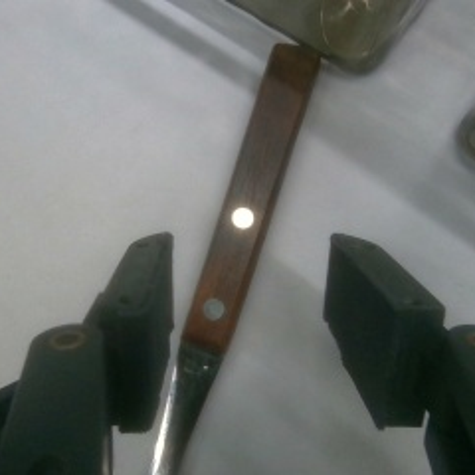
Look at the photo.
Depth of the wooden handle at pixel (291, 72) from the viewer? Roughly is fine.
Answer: 13 centimetres
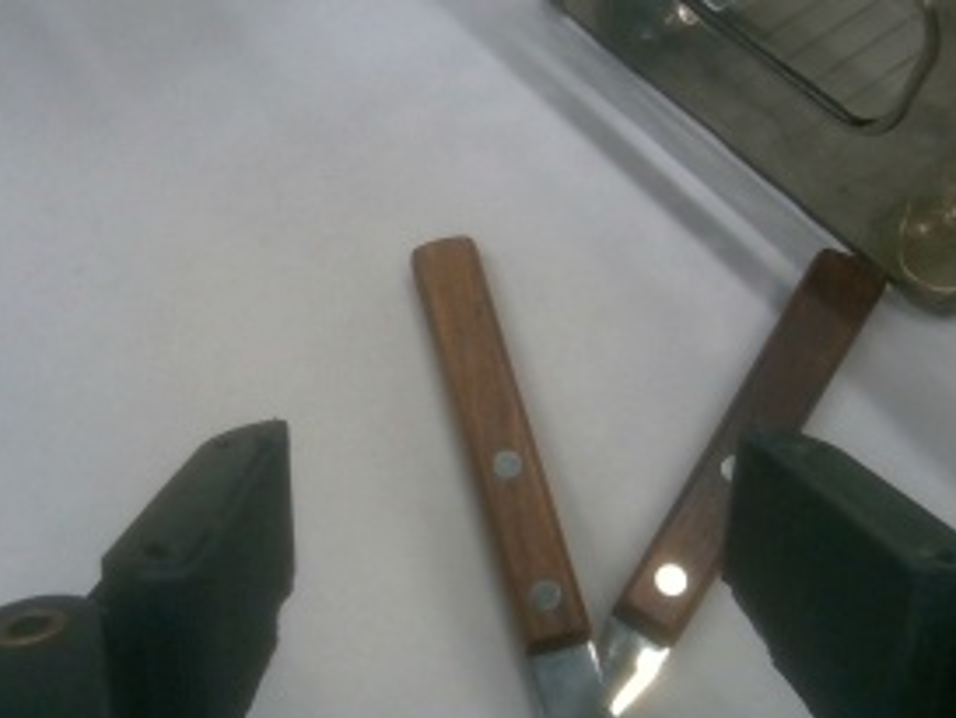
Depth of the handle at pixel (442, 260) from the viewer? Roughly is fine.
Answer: 18 centimetres
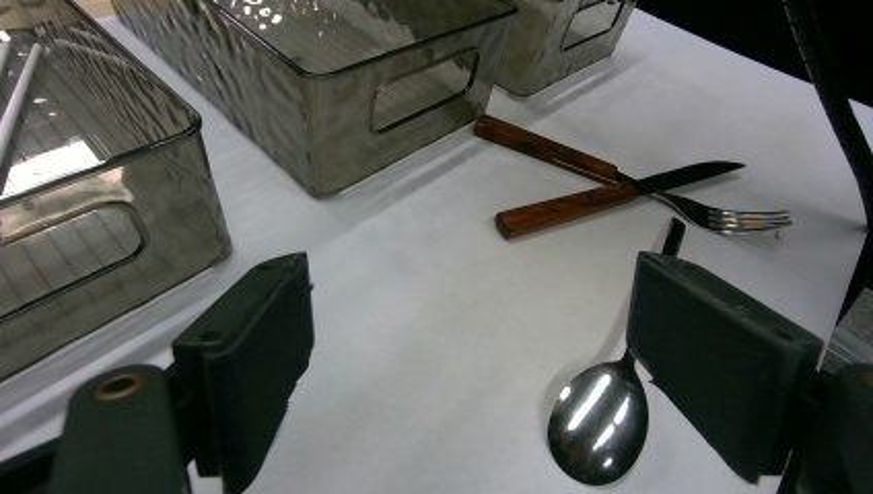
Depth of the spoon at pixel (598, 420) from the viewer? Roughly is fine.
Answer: 19 centimetres
